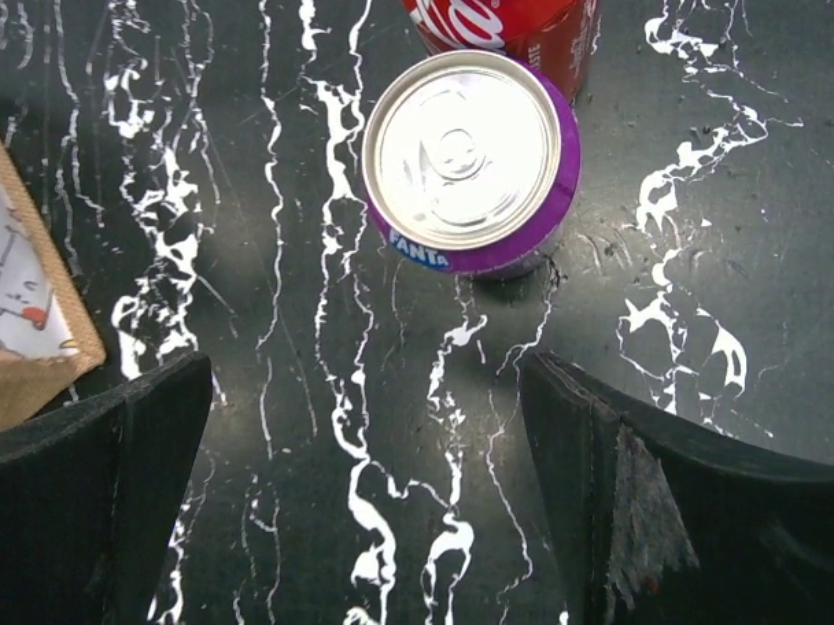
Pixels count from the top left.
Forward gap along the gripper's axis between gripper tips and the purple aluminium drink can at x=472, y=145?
Still 4.1 cm.

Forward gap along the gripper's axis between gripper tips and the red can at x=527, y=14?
Still 6.9 cm.

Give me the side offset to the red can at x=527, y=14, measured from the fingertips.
4.5 cm right or so.

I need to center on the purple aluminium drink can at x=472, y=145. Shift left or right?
The purple aluminium drink can at x=472, y=145? right.

